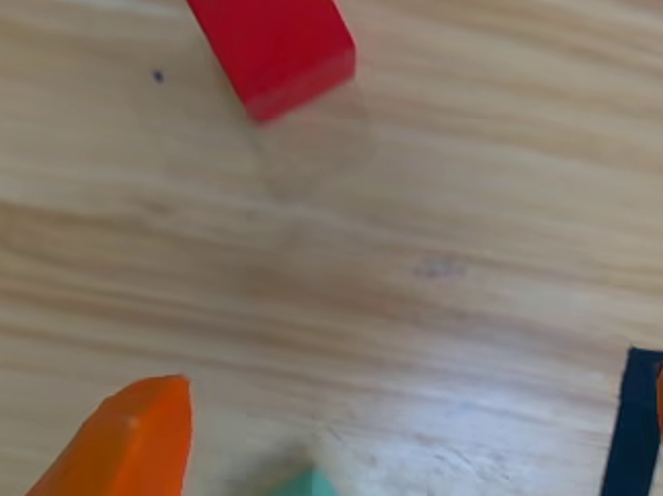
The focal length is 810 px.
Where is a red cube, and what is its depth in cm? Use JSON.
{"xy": [269, 19], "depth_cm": 24.7}
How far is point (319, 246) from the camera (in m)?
0.296
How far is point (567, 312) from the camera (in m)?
0.303
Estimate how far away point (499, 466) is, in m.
0.309
